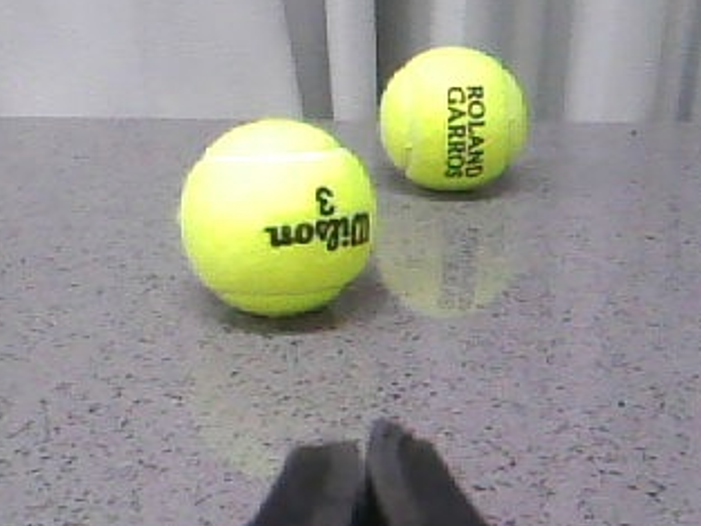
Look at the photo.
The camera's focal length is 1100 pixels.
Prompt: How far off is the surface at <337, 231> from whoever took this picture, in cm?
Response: Roughly 35.7 cm.

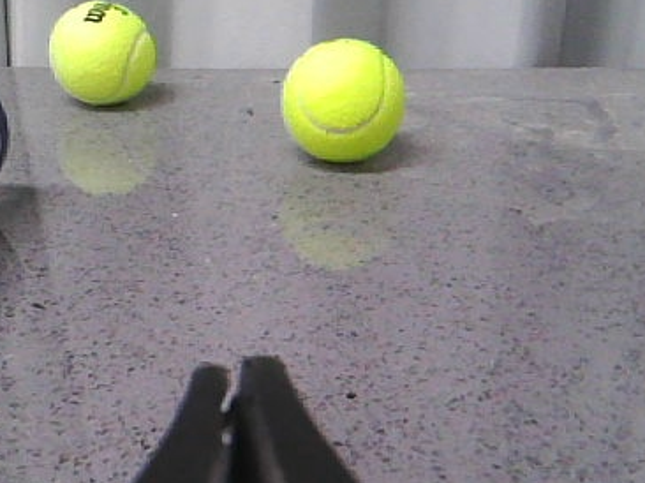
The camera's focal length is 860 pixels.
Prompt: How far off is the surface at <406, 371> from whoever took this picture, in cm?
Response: Roughly 27.1 cm.

